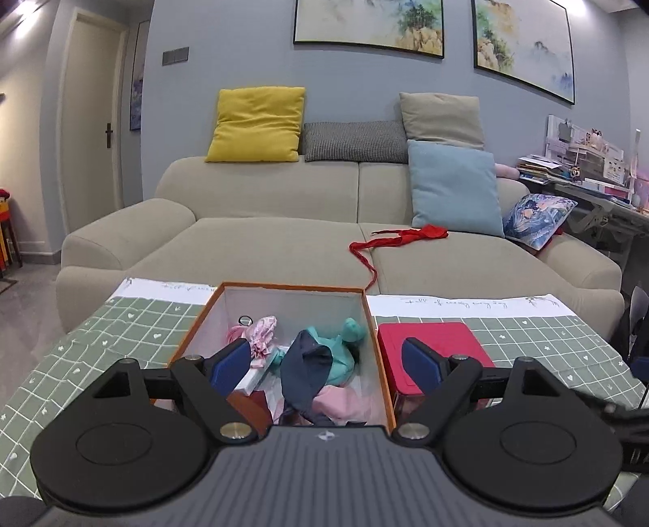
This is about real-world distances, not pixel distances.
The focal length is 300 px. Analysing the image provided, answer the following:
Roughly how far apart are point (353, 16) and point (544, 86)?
1.166 m

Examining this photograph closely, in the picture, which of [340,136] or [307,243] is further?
[340,136]

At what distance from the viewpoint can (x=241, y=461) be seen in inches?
1.90

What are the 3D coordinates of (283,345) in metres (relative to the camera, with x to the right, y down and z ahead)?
(-0.067, 0.121, 0.474)

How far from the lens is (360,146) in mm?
1277

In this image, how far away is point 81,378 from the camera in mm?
333

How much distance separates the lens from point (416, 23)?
1.117m

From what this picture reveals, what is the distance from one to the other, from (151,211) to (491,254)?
1.292 meters

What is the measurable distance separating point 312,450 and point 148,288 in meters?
0.704

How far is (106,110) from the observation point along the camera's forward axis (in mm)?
1990

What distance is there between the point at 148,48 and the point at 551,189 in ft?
7.680

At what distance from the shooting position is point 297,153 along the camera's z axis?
1.284 m

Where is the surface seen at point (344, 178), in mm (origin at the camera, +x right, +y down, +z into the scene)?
(86, -398, 1285)

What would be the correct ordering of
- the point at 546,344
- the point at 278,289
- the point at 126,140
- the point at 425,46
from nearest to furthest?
the point at 278,289 → the point at 546,344 → the point at 425,46 → the point at 126,140

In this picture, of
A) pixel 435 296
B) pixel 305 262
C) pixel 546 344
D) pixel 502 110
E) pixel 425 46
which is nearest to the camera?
pixel 546 344

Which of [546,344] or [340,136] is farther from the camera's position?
[340,136]

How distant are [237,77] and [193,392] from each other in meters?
1.628

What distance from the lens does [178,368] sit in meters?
0.084

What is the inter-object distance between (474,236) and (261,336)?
0.992 meters

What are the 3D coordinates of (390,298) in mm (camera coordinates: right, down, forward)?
(142, 63, 653)

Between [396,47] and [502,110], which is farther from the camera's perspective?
[502,110]

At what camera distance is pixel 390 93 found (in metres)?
1.298

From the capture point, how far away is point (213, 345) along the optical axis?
15.49 inches
